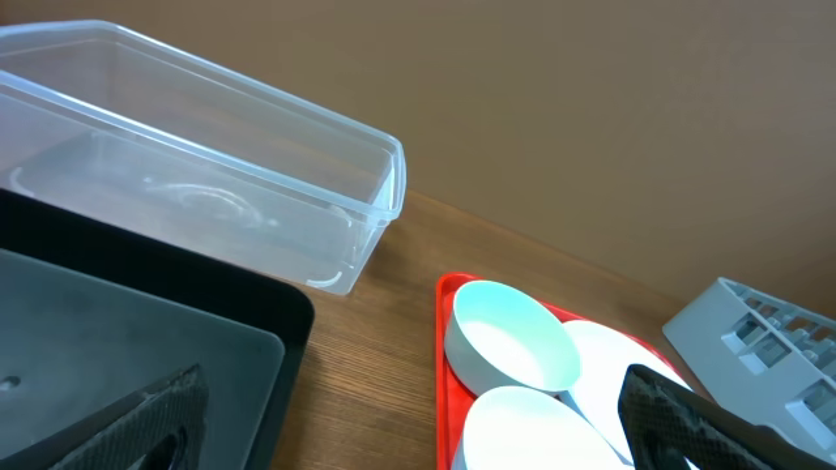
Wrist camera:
> Does moving the black tray seen at (47,234) to where the white cup seen at (510,347) is mean moving it farther from the camera or closer to the camera?
A: farther
B: closer
A
> On which side of the gripper does the black tray seen at (47,234) appear in the picture, right or left?
A: left
B: right
A
> With respect to the picture, does the black tray seen at (47,234) head down or up to reach the white cup seen at (510,347)?
A: down
B: up
A
> in the image, relative to the black tray seen at (47,234), is the white cup seen at (510,347) left or right?
A: left
B: right
B
